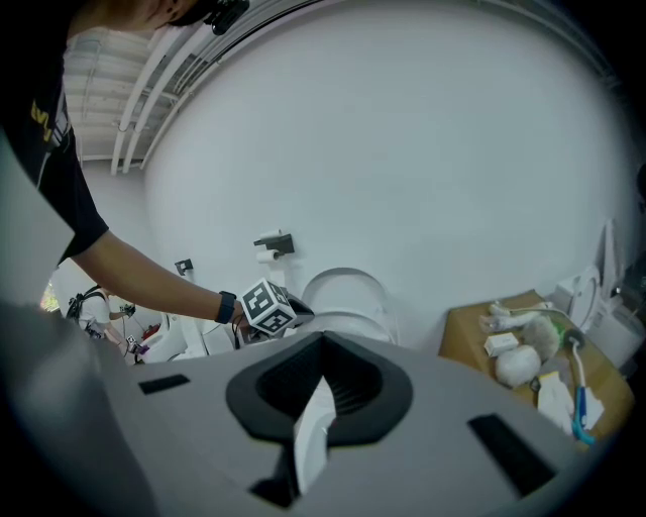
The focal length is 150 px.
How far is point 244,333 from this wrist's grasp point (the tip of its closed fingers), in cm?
28.6

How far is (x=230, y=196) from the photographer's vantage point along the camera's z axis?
0.790 m

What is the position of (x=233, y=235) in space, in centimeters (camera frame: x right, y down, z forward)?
(-55.1, -12.2, 85.8)

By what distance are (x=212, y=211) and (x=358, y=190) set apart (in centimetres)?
93.4

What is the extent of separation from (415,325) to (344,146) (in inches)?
34.83

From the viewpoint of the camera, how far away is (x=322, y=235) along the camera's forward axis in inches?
26.88

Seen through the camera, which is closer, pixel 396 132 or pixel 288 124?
pixel 396 132

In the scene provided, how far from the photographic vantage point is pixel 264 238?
2.289ft

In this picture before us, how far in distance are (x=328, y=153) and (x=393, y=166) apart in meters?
0.269

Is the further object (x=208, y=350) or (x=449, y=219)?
(x=208, y=350)

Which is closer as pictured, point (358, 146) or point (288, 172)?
point (358, 146)

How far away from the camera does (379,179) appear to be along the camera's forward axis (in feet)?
1.787

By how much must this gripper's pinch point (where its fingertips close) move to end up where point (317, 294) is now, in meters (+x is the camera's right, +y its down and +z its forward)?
(-0.014, 0.091, 0.449)

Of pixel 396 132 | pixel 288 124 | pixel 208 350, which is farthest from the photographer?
pixel 208 350

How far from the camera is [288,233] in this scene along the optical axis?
28.91 inches

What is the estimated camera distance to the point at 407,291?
625mm

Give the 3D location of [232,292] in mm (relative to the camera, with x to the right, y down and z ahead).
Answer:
(-666, 272, 1012)

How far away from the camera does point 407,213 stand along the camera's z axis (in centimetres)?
54.6

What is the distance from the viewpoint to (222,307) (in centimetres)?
24.8

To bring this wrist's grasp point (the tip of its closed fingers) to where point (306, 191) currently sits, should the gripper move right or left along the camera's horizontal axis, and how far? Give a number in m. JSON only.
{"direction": "left", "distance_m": 0.067}

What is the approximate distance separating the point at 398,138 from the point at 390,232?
0.382 meters

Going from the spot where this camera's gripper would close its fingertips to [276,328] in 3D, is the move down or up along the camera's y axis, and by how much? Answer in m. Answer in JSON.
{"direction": "down", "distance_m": 0.087}

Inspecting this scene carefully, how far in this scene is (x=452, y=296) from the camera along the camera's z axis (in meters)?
0.559

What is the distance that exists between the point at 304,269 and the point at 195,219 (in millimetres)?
979

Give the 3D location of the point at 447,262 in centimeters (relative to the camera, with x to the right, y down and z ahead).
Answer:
(52.4, 2.7, 53.6)

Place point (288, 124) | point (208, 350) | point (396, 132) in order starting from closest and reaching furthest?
point (396, 132) → point (288, 124) → point (208, 350)

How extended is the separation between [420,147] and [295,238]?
2.198 feet
